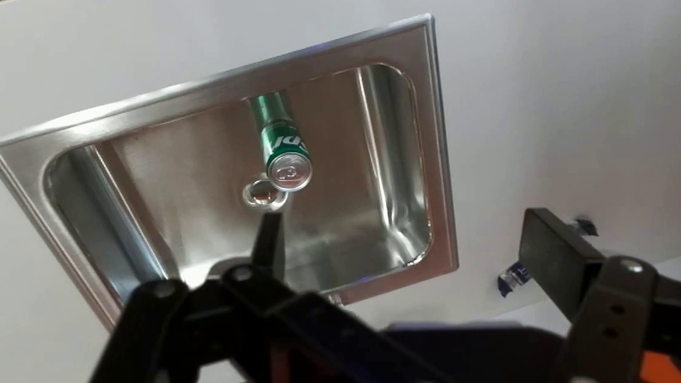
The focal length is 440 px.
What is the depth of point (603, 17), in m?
0.50
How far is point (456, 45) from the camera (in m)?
0.49
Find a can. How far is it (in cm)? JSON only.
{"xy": [284, 150], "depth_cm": 52.2}
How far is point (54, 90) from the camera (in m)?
0.43
